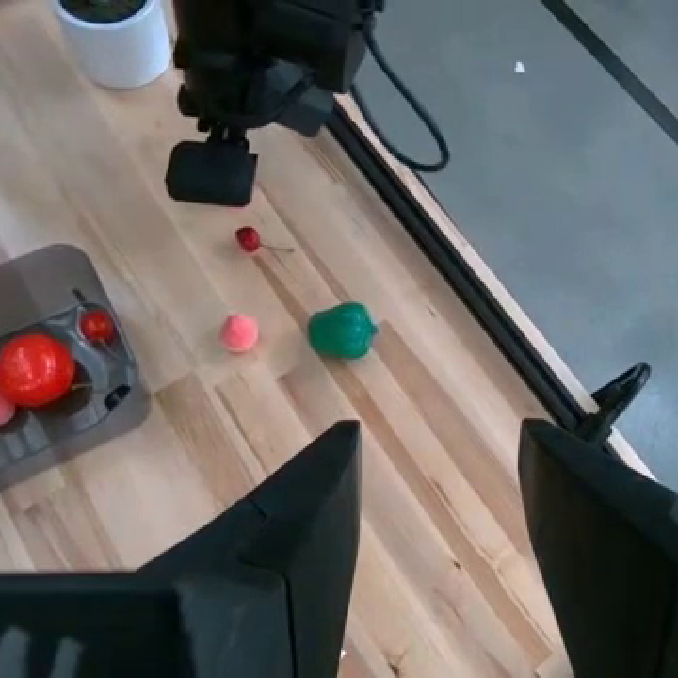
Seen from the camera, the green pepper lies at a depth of 50.9 centimetres.
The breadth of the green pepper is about 5.6 centimetres.
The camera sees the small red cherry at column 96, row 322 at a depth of 50.1 centimetres.
